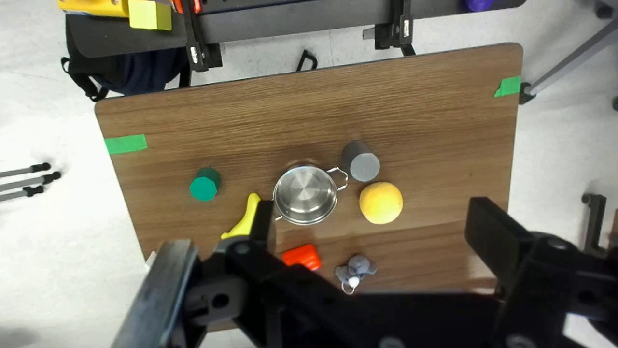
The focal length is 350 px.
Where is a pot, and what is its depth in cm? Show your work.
Location: (306, 194)
Edges: (273, 192), (337, 197)
Size in pixels = √((337 − 273)² + (197 − 192)²) = 64 px
True size ≈ 10.2 cm
Depth = focal length × true size ÷ size in pixels = 350 × 10.2 ÷ 64 = 55.8 cm
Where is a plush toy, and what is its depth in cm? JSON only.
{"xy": [358, 266], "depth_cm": 60.9}
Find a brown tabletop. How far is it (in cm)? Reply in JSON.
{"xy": [435, 130], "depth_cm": 55.7}
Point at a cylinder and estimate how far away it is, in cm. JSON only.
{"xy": [361, 162], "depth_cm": 49.8}
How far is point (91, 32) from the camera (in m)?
0.457
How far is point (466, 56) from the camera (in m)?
0.517
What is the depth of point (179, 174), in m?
0.559
